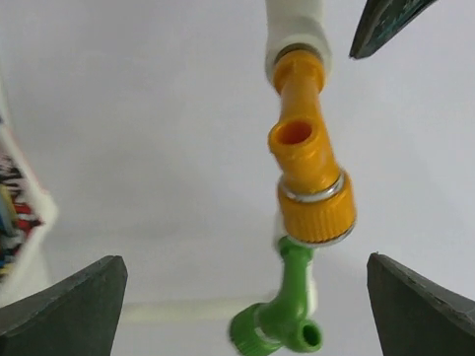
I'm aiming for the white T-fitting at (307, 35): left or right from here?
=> right
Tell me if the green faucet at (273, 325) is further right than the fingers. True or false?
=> true
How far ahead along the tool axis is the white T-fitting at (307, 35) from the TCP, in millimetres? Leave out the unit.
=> 150
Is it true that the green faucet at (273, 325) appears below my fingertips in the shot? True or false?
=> true
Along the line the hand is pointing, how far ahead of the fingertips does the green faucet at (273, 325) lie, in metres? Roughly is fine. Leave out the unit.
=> 0.05
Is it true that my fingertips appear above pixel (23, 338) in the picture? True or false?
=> true
